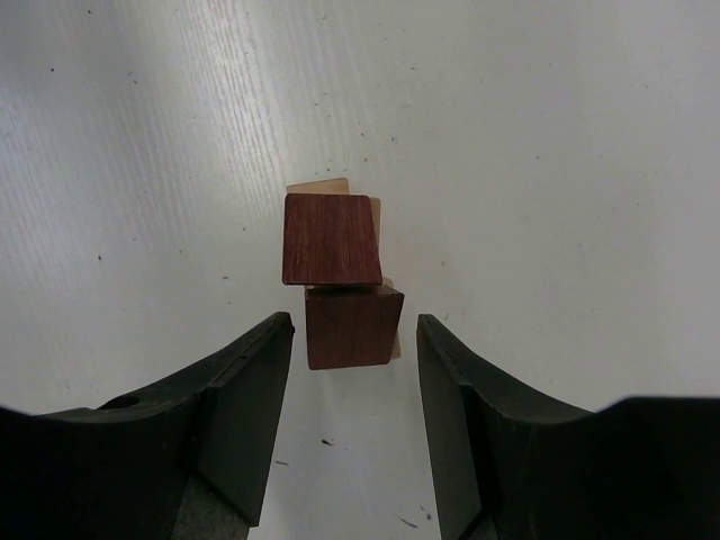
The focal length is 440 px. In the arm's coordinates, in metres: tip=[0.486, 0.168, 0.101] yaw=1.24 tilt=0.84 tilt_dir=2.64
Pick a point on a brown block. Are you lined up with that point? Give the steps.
Brown block: at (351, 321)
Where the gripper would land if it went straight down: (352, 323)
Error right in the image ≈ -0.002 m
Error up in the image ≈ 0.002 m
Image right, in the arm's axes = (cos(yaw), sin(yaw)) = (cos(1.24), sin(1.24)) = (0.325, 0.946)
Image up, in the arm's axes = (-sin(yaw), cos(yaw)) = (-0.946, 0.325)
Move = error right × image right + error up × image up = -0.002 × (0.325, 0.946) + 0.002 × (-0.946, 0.325) = (-0.003, -0.001) m
New position = tip + move = (0.486, 0.168) + (-0.003, -0.001) = (0.483, 0.167) m
Length of the move = √((-0.003)² + (-0.001)²) = 0.003 m
Lined up (within 0.02 m)? 0.003 < 0.02, so yes
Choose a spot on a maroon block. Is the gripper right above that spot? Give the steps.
Maroon block: at (329, 241)
Where the gripper would land if it went straight down: (352, 323)
Error right in the image ≈ -0.008 m
Error up in the image ≈ 0.027 m
Image right, in the arm's axes = (cos(yaw), sin(yaw)) = (cos(1.24), sin(1.24)) = (0.325, 0.946)
Image up, in the arm's axes = (-sin(yaw), cos(yaw)) = (-0.946, 0.325)
Move = error right × image right + error up × image up = -0.008 × (0.325, 0.946) + 0.027 × (-0.946, 0.325) = (-0.028, 0.001) m
New position = tip + move = (0.486, 0.168) + (-0.028, 0.001) = (0.458, 0.169) m
Length of the move = √((-0.028)² + 0.001²) = 0.028 m
Lined up (within 0.02 m)? 0.028 ≥ 0.02, so no
